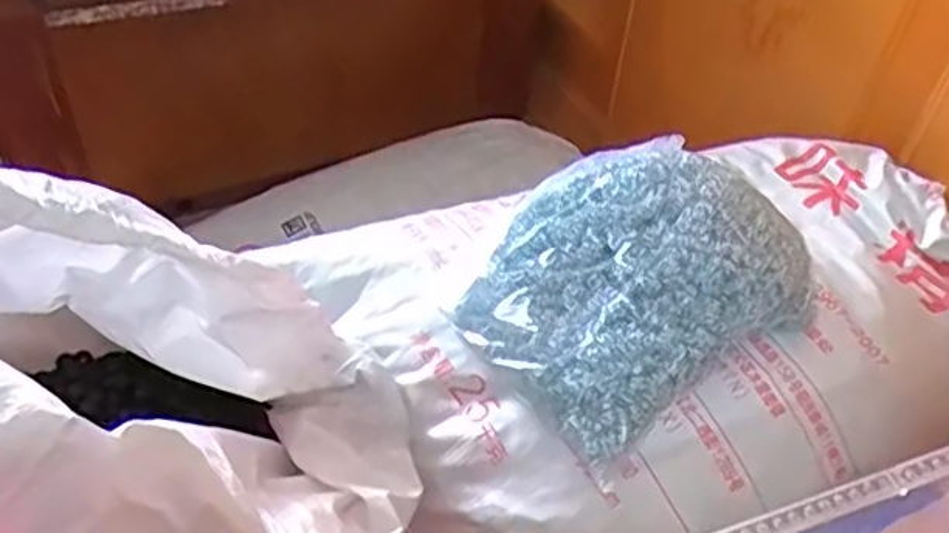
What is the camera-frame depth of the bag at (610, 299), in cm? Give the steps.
Opposite edges: (531, 403), (756, 187)
True size parallel to the image plane ≈ 20.9 cm
Size in pixels = √((756 − 531)² + (403 − 187)²) = 312 px
Focal length ≈ 870 px
Depth = focal length × true size ÷ size in pixels = 870 × 20.9 ÷ 312 = 58.3 cm
